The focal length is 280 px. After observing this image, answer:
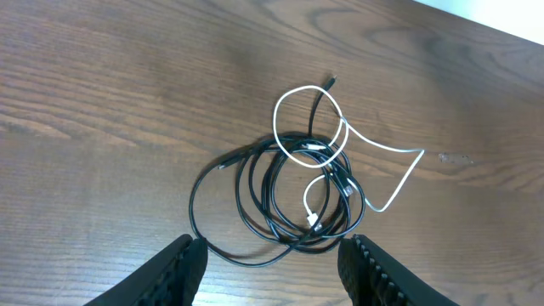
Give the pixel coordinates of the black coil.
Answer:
[255,191]

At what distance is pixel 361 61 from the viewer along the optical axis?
46.7cm

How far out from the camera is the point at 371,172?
17.10 inches

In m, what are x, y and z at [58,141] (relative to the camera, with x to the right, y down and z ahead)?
(-0.248, -0.013, 0.314)

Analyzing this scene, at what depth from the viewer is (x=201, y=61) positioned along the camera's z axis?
0.382m

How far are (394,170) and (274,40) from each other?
28.2 centimetres

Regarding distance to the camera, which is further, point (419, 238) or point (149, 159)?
point (419, 238)

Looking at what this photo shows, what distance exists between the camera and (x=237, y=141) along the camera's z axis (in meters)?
0.378

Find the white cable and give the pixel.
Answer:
(409,172)

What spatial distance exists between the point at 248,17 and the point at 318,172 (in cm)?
25.5

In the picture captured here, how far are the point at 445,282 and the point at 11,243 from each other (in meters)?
0.584

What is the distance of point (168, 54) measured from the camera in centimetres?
37.0

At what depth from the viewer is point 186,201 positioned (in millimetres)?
345

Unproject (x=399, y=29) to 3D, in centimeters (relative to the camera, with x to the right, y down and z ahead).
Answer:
(23.1, -23.0, 50.8)

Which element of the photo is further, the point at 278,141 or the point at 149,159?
the point at 278,141

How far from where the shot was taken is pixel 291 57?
1.401ft

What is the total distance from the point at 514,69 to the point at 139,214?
0.774m

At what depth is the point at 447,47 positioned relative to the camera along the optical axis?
54.0 cm
